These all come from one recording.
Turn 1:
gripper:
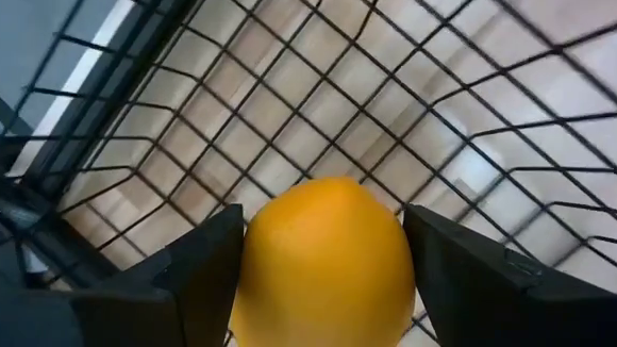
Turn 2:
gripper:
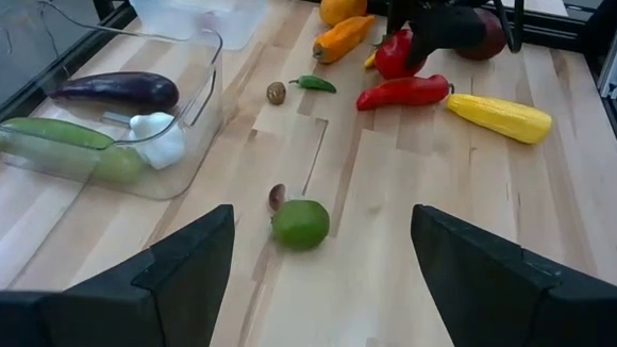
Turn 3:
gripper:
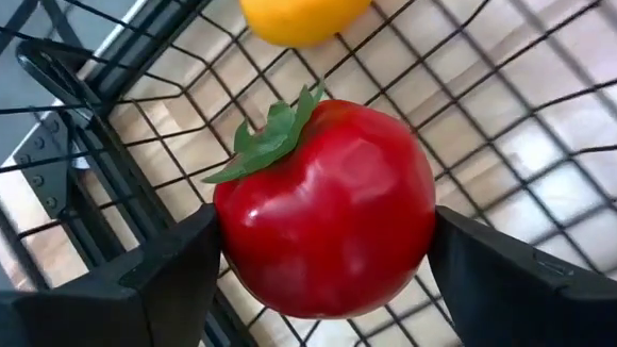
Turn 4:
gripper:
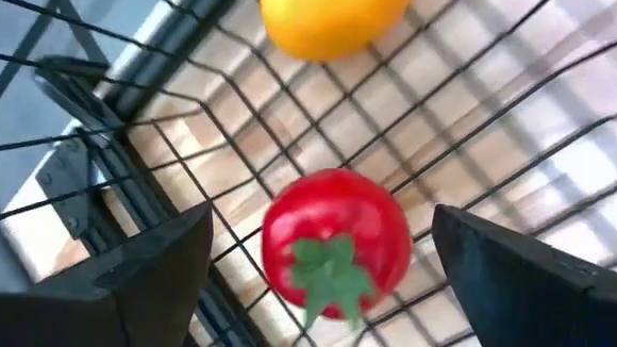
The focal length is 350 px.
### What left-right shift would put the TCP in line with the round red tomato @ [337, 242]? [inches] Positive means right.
+0.3

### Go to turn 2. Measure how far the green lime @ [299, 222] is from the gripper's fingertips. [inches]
8.0

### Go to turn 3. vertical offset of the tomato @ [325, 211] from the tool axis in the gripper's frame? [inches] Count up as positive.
+0.6

